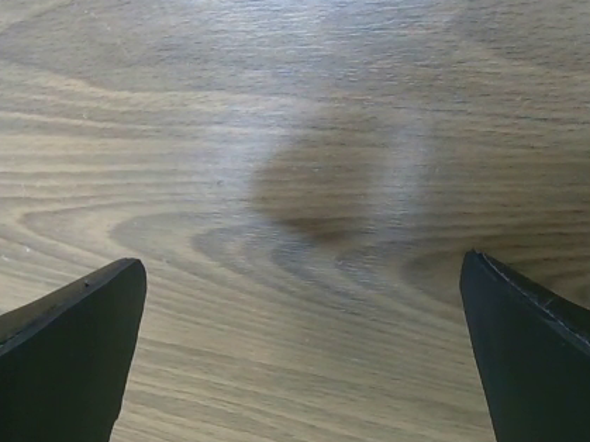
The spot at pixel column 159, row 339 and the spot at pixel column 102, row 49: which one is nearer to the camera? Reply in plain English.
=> It's the spot at pixel column 102, row 49.
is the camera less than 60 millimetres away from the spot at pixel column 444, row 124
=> No
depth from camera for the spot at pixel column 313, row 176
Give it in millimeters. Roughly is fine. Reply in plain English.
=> Around 157 millimetres.
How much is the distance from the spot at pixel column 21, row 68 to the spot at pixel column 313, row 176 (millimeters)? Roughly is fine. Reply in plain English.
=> It comes to 108 millimetres.
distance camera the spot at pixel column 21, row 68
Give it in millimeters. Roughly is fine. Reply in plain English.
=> Roughly 187 millimetres.
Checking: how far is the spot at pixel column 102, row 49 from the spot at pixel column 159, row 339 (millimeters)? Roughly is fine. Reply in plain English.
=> That's roughly 105 millimetres.
